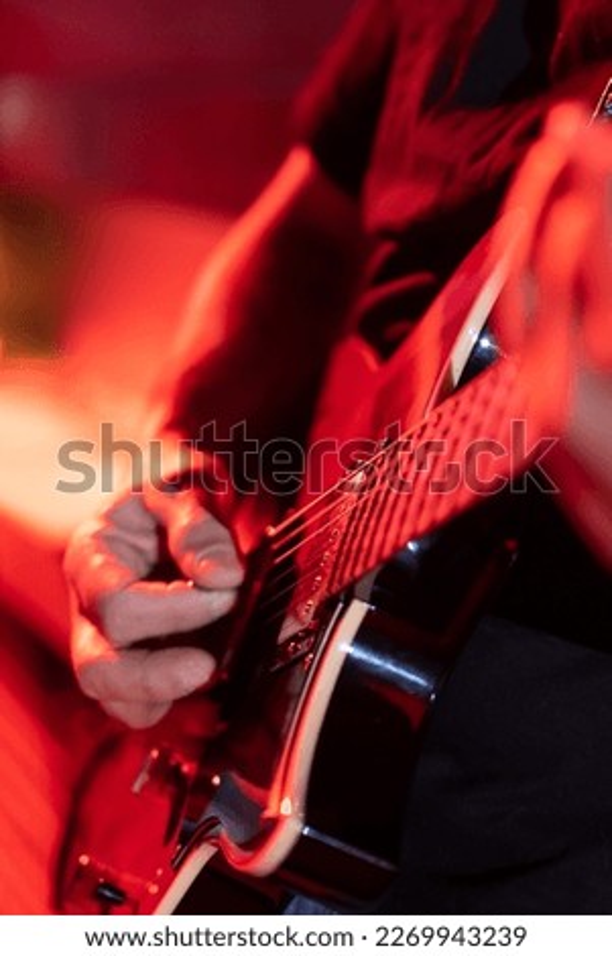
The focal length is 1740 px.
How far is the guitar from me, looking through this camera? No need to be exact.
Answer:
About 1.10 meters.
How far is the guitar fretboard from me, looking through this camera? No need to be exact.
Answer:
About 1.04 meters.
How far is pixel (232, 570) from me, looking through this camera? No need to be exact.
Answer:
About 1.20 meters.
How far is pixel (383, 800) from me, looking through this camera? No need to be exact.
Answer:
About 1.11 meters.
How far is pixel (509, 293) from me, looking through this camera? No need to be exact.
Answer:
About 0.96 meters.
